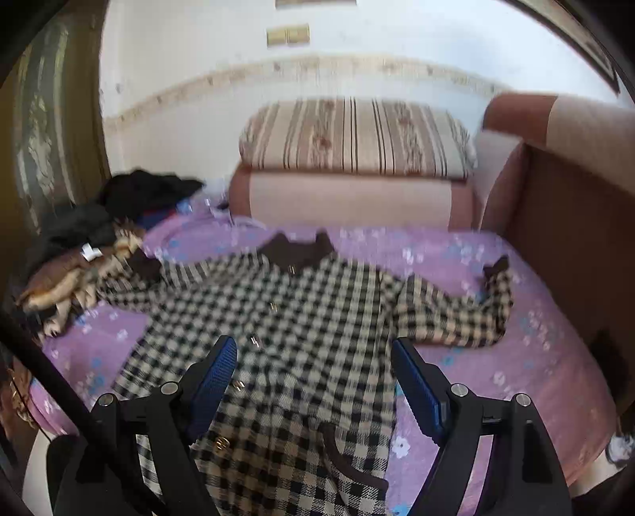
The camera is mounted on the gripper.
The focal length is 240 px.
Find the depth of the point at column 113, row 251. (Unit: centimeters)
48.8 centimeters.
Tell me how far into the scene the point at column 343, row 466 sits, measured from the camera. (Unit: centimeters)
17.9 centimeters.
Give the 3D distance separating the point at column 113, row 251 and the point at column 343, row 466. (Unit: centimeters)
68.8 centimeters.
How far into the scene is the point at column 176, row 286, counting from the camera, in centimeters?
45.2 centimeters.
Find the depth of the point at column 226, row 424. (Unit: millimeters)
234 millimeters.
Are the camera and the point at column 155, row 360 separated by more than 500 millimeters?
No.
